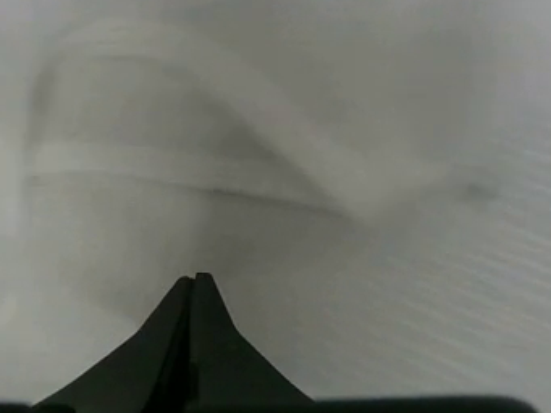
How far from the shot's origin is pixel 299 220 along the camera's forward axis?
0.146 meters

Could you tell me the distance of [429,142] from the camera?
13.5cm

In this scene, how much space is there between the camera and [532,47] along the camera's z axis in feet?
0.411

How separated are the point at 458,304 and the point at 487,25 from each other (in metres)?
0.058

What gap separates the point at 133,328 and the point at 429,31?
0.336ft

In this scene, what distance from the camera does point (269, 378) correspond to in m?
0.088

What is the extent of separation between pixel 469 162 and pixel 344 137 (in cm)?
2.6

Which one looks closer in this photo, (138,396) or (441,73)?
(138,396)

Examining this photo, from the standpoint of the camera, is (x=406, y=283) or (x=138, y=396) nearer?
(x=138, y=396)

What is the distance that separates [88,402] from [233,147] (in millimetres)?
80

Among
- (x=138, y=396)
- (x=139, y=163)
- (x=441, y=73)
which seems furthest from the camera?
(x=139, y=163)

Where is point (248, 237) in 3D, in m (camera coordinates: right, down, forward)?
(-0.007, 0.007, 0.151)

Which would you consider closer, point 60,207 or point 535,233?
point 535,233

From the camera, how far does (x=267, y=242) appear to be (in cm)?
15.0

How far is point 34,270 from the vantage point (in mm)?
169

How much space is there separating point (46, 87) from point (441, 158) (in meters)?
0.095

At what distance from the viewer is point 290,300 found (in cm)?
15.2

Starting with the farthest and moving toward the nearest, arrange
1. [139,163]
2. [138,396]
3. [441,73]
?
[139,163]
[441,73]
[138,396]

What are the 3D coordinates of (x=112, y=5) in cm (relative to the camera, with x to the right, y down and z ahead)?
(-3.8, -4.7, 14.4)

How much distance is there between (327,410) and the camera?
3.4 cm

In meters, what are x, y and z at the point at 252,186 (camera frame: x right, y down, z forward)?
(-0.005, -0.005, 0.147)

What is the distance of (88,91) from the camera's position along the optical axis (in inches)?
5.96

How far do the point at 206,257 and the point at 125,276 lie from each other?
0.94 inches
